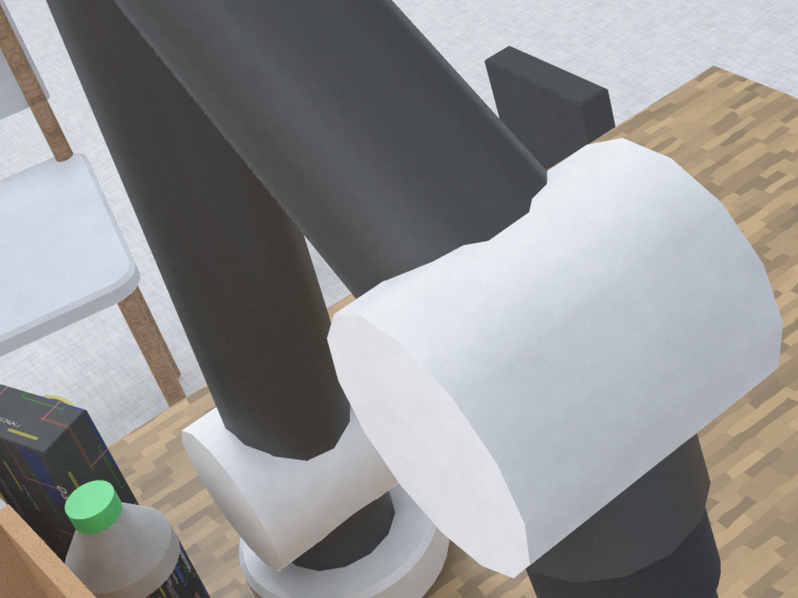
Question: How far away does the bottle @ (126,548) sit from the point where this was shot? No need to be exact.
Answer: about 0.81 m

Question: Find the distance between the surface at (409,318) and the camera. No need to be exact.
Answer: about 0.42 m

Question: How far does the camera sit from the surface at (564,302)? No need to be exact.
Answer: about 0.42 m

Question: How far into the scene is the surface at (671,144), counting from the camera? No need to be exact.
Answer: about 1.18 m

